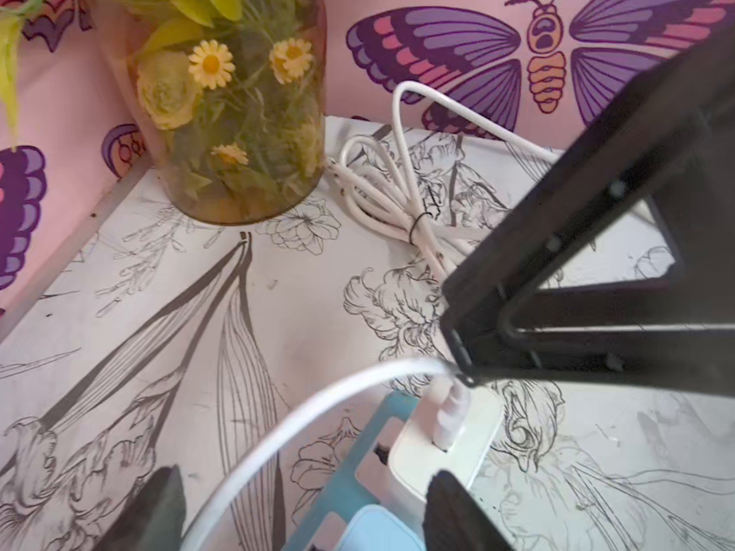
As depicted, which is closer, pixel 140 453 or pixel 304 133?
pixel 140 453

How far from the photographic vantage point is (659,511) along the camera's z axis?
0.244 meters

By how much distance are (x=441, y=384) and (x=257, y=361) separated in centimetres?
13.9

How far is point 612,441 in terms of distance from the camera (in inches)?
10.34

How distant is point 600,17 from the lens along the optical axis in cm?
36.6

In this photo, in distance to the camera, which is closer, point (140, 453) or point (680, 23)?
point (140, 453)

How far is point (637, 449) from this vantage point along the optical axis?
0.856 feet

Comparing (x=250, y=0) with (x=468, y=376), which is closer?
(x=468, y=376)

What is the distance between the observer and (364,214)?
346 mm

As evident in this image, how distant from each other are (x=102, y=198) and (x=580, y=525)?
1.344ft

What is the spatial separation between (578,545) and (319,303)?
0.177 meters

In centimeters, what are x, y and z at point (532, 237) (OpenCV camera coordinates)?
(3.5, -0.8, 10.3)

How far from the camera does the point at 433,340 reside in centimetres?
29.3

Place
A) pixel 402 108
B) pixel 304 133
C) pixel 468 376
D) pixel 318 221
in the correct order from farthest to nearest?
1. pixel 402 108
2. pixel 318 221
3. pixel 304 133
4. pixel 468 376

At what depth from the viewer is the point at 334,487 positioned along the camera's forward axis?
8.33 inches

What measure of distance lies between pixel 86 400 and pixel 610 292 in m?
0.272

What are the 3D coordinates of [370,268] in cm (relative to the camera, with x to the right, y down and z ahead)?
(-0.1, -0.6, 32.4)

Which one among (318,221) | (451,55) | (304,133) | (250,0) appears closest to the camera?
(250,0)

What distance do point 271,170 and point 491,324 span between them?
0.248 m

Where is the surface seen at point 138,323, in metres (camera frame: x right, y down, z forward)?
(-0.154, 0.030, 0.288)

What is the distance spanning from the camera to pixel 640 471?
254 mm

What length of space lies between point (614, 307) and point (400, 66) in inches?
14.00

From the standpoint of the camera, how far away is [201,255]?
32.6 cm
